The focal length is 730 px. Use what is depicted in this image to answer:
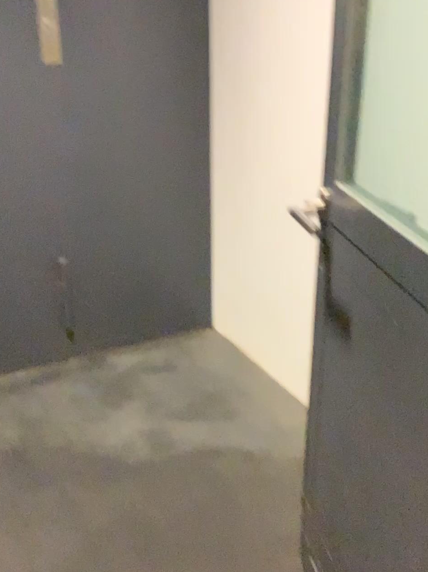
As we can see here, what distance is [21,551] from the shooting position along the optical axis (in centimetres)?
198

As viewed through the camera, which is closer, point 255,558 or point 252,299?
point 255,558

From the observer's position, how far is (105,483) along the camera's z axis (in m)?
2.26

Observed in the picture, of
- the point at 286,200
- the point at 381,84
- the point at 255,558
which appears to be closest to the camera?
the point at 381,84

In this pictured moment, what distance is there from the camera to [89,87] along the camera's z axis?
2.68 meters

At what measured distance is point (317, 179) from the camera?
234cm

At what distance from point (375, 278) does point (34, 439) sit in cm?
160

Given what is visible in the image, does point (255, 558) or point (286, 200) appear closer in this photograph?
point (255, 558)

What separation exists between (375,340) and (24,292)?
185 cm

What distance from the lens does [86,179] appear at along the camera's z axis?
9.16ft

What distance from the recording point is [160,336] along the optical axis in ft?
10.5

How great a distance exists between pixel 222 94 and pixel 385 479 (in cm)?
188

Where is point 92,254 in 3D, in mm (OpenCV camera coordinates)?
(-485, -124, 2915)

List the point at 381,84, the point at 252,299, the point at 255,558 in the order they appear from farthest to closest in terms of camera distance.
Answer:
the point at 252,299 → the point at 255,558 → the point at 381,84

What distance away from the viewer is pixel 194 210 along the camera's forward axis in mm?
3052

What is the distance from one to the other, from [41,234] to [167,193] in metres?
0.53

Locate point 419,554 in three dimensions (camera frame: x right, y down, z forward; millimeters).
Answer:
(333, 435, 1172)

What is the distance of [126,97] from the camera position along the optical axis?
2755 mm

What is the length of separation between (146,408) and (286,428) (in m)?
0.52

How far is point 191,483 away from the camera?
7.40 ft

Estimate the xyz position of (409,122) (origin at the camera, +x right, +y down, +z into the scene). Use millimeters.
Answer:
(296, -248, 1136)

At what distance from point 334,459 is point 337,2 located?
925 mm
